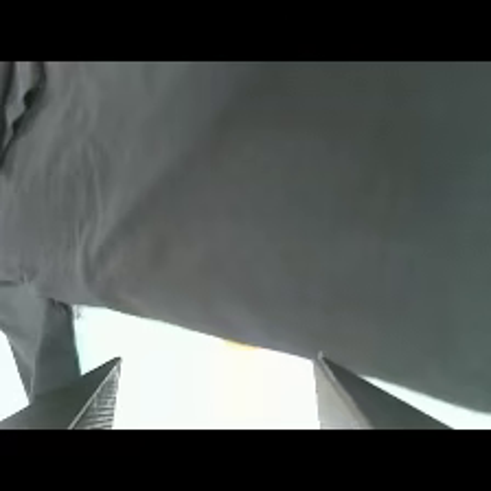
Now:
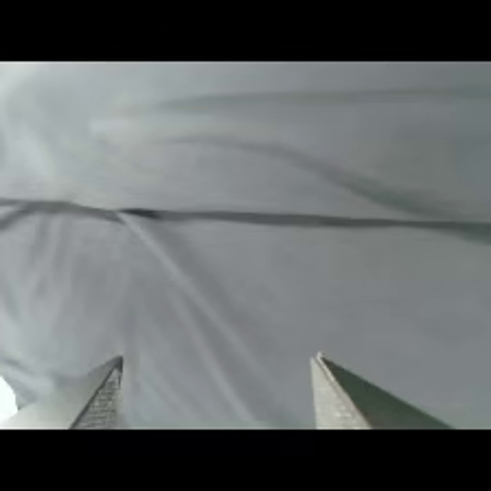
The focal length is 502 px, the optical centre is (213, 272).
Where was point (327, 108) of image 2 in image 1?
out of view
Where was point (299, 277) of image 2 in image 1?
[282, 173]
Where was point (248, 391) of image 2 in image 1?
[251, 317]
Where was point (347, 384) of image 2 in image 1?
on the gripper
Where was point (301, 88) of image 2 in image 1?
out of view
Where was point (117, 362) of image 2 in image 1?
on the gripper
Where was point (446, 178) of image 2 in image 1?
out of view
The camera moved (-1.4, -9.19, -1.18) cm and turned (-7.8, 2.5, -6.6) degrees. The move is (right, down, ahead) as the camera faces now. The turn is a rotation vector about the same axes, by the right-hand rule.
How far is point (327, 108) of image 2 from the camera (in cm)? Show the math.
In image 1: out of view, so can't triangulate
Depth by eye: about 25.1 cm
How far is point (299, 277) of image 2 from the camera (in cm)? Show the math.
In image 1: (282, 173)
Lens distortion: small
Corrected for the turn = (282, 173) rotated by (7.8, -2.5, 6.6) degrees = (277, 108)
Parallax in y = 108 - 277 = -169 px
Pixels from centre = 108 - 272 = -164 px
Depth = (focal length * move down - pixels from centre * move ahead) / parallax = (502 * (-9.19) - (-164) * (-1.18)) / (-169) = (-4613.38 - 193.52) / (-169) = -4806.9 / (-169) = 28.4 cm
